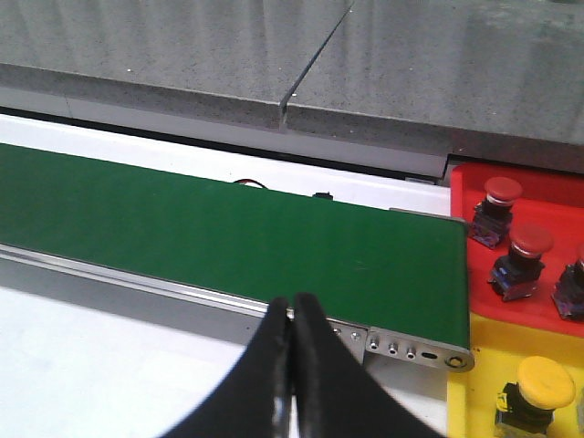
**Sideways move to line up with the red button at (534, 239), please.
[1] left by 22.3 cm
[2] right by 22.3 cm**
[2]

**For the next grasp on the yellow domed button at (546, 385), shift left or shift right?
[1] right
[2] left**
[1]

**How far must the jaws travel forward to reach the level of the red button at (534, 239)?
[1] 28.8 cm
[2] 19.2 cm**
[1]

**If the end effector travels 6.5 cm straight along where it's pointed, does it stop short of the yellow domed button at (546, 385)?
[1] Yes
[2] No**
[1]

